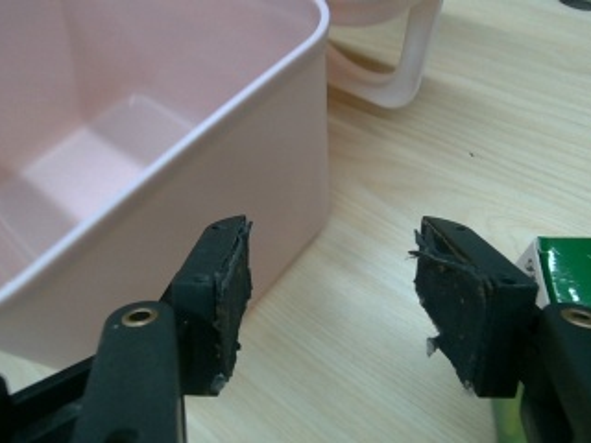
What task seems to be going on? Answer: The gripper seems to be getting ready to pick something up or move it, perhaps into or out of the bin.
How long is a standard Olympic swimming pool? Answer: An Olympic swimming pool is 50 metres long.
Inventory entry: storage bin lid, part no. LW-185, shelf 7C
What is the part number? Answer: LW-185
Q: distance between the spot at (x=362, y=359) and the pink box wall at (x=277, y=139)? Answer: approx. 11.8 centimetres
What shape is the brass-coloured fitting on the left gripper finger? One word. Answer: Round
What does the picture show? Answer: A black two-jaw gripper is open above a light wood-grain surface, with a pale pink bin, a pink item with a handle and a partly visible green and white object nearby.
